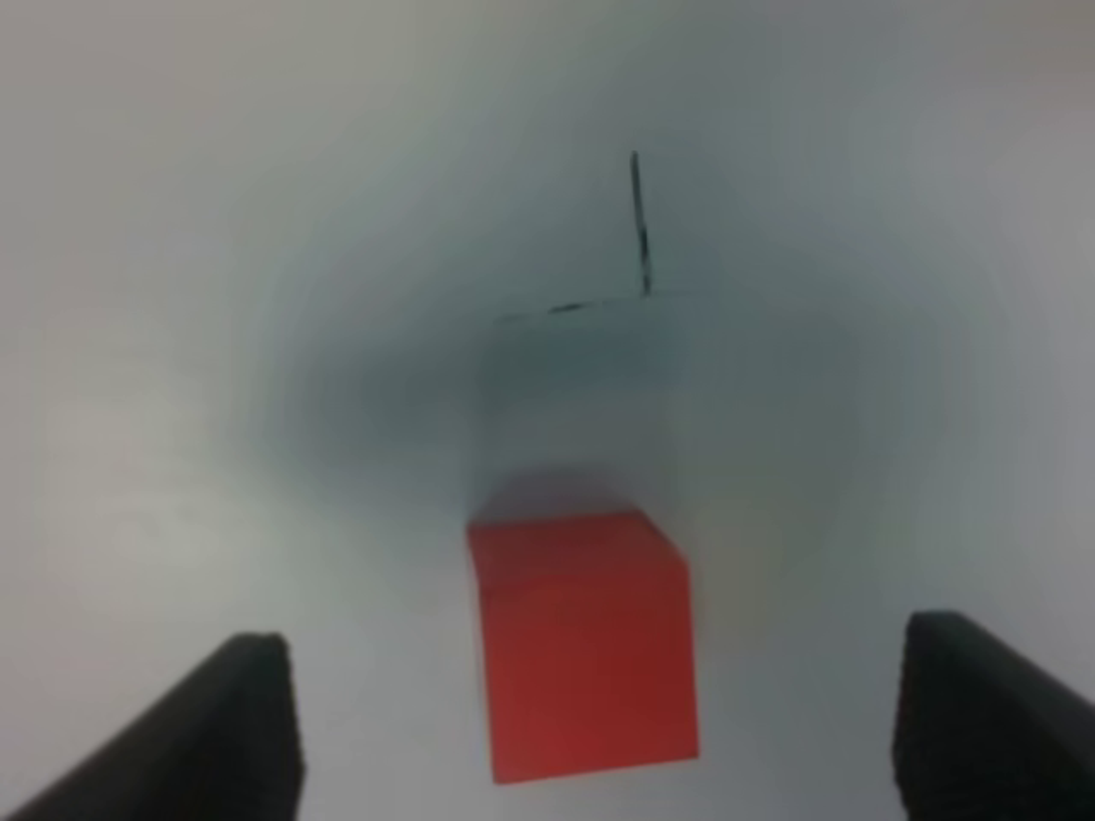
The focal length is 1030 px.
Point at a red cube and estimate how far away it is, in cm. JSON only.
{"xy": [587, 640], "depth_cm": 19.5}
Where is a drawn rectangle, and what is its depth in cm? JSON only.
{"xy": [640, 283], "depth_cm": 22.6}
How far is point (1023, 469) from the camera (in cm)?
24.1
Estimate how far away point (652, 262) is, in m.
0.225
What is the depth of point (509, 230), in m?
0.221
